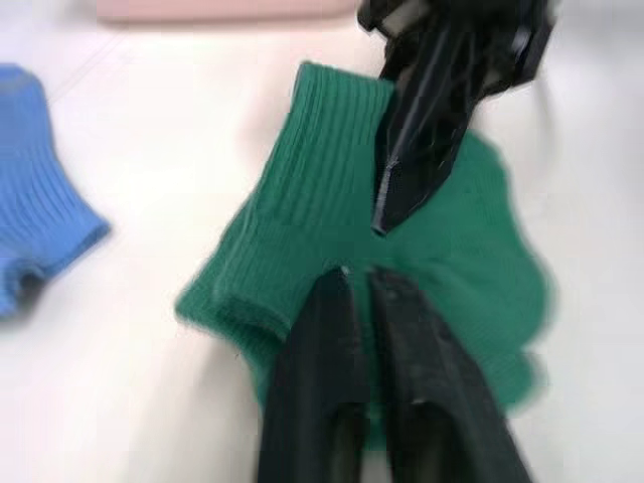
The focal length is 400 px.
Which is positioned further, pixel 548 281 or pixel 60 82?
pixel 60 82

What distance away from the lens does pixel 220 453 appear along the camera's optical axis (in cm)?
12.4

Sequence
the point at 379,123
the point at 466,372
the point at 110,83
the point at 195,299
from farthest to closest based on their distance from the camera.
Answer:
the point at 110,83 > the point at 379,123 > the point at 195,299 > the point at 466,372

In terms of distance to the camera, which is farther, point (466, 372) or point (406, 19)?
point (406, 19)

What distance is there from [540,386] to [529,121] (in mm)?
137

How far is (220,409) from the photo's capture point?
0.132 metres

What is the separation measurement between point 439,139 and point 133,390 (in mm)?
133

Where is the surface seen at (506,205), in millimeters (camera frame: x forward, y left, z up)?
(147, -69, 12)

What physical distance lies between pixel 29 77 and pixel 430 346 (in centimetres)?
36.8

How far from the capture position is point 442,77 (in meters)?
0.126

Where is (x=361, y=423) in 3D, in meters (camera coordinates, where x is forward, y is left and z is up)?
(0.060, -0.006, -0.027)

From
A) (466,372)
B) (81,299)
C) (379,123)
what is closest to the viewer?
(466,372)

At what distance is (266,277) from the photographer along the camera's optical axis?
8.9cm

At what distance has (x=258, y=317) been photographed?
0.087 m

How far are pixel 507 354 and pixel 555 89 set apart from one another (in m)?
0.171

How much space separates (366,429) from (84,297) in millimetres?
151

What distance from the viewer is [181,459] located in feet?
0.406

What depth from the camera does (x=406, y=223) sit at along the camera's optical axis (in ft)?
0.421

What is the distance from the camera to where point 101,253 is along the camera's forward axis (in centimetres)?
18.3

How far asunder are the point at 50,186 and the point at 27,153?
0.148 feet

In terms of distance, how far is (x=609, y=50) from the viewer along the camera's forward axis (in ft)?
0.766

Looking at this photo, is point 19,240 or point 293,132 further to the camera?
point 19,240

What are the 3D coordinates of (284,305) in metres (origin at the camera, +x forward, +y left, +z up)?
(0.087, 0.008, -0.014)
